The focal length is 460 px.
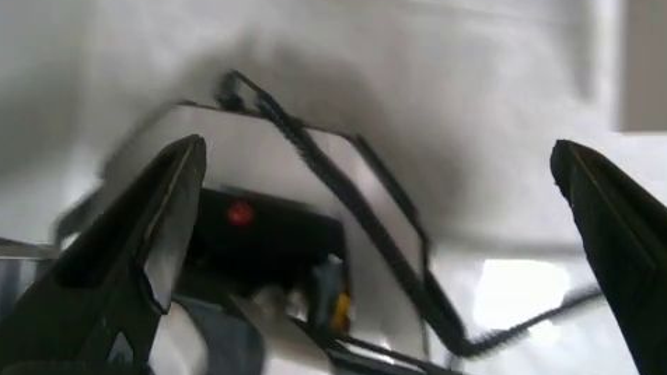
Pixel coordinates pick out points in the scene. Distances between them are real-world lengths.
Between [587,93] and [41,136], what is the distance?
2.993 feet

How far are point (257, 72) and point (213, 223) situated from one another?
0.335m

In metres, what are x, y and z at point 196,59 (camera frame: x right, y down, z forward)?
(-0.244, -0.230, 0.815)

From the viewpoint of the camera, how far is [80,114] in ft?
2.905

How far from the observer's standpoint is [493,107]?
2.309 feet

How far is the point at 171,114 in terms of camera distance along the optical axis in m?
0.561

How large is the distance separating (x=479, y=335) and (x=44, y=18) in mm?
896

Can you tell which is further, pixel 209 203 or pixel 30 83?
pixel 30 83

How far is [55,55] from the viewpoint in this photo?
79.5cm

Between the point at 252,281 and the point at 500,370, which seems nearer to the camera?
the point at 252,281

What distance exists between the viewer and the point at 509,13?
0.682 meters

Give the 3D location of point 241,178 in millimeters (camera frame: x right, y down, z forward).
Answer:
(-108, -11, 548)

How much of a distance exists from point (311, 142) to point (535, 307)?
0.487 metres

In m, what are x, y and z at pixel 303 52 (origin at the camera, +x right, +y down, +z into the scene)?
(-0.051, -0.230, 0.768)

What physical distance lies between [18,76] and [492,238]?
81.2 cm

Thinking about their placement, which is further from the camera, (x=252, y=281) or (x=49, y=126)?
(x=49, y=126)

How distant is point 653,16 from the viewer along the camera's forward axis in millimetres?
453

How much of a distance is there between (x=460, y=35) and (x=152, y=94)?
1.829 feet

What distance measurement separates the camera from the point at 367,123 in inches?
29.68

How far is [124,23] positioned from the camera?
84.2cm

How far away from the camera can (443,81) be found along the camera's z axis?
2.356ft
